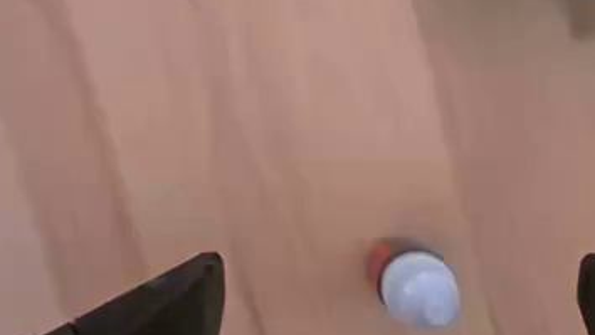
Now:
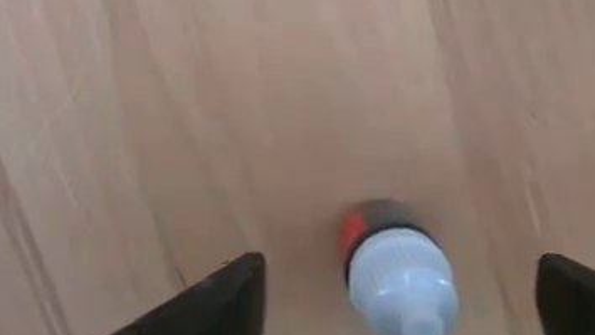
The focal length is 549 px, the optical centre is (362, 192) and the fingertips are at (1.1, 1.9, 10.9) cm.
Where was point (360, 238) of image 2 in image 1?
[388, 259]
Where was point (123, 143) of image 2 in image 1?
[214, 187]
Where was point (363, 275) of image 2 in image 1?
[394, 285]
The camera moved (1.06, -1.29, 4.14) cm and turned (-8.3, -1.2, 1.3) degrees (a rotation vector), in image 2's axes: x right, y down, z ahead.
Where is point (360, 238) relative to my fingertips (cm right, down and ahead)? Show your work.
Same point in image 1: (388, 259)
Lens distortion: small
With the camera's turn undone = (388, 259) rotated by (8.3, 1.2, -1.3) degrees = (400, 178)
Shift in y = 178 - 238 = -60 px
Pixels from centre = 178 - 192 = -14 px
Depth = (focal length × move down - pixels from centre × move ahead) / shift = (549 × (-1.29) - (-14) × 4.14) / (-60) = (-708.21 - (-57.96)) / (-60) = -650.25 / (-60) = 10.8 cm
Right of the camera = (x - centre x) × depth / focal length = (360 - 362) × 10.8 / 549 = 0.0 cm
Down from the camera = (y - centre y) × depth / focal length = (238 - 192) × 10.8 / 549 = 0.9 cm
From the fingertips = (right, down, depth) - fingertips = (0.0, 0.9, 10.8) - (1.1, 1.9, 10.9) = (-1.1, -1.0, -0.1) cm
Is that point where the fingertips would close? yes
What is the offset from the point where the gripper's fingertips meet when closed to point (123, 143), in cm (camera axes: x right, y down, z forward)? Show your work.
Same point in image 1: (214, 187)
Lens distortion: small
With the camera's turn undone = (214, 187) rotated by (8.3, 1.2, -1.3) degrees = (224, 110)
Shift in x = 224 - 123 = 101 px
Pixels from centre = 224 - 362 = -138 px
Depth = (focal length × move right - pixels from centre × move ahead) / shift = (549 × 1.06 - (-138) × 4.14) / 101 = (581.94 - (-571.32)) / 101 = 1153.26 / 101 = 11.4 cm
Right of the camera = (x - centre x) × depth / focal length = (123 - 362) × 11.4 / 549 = -5.0 cm
Down from the camera = (y - centre y) × depth / focal length = (143 - 192) × 11.4 / 549 = -1.0 cm
From the fingertips = (right, down, depth) - fingertips = (-5.0, -1.0, 11.4) - (1.1, 1.9, 10.9) = (-6.1, -2.9, 0.5) cm
Is that point where the fingertips would close? no
